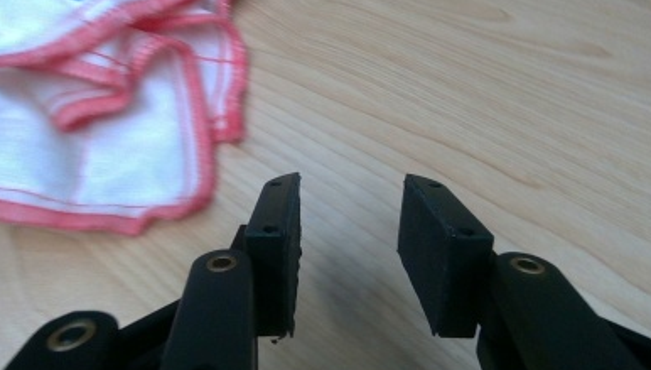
> Quick one: depth of the spot at [606, 313]? Give it in inches. Tell me briefly.
4.7 inches, roughly.
> Is the spot at [59, 190] out past 9 inches from the camera?
no
> Please tell me the depth of the spot at [166, 161] as seen from the camera. Give it in inches. Tell me briefly.
Close to 5.7 inches.
> Let me know the depth of the spot at [206, 244]. Give it in inches. Tell me briefly.
About 5.0 inches.
> I'm wondering how far the spot at [206, 244] is from the spot at [156, 240]. Give it in inches. Tell me briefly.
Straight line: 0.7 inches.
> Can you tell how far the spot at [44, 58] is from the camera? Give it in inches. Tell me briefly.
The depth is 5.0 inches.
> How far does the camera sit from the spot at [75, 16]? Give it in inches. Tell me briefly.
Roughly 5.2 inches.
